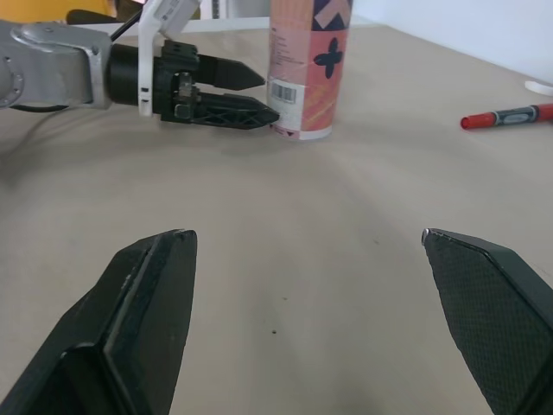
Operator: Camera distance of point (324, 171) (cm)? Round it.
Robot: 28
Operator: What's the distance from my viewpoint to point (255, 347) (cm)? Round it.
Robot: 16
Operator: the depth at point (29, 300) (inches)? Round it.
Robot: 7
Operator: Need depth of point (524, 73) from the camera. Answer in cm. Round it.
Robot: 53
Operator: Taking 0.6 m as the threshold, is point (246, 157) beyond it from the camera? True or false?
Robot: false
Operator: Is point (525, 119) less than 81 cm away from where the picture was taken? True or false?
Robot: true
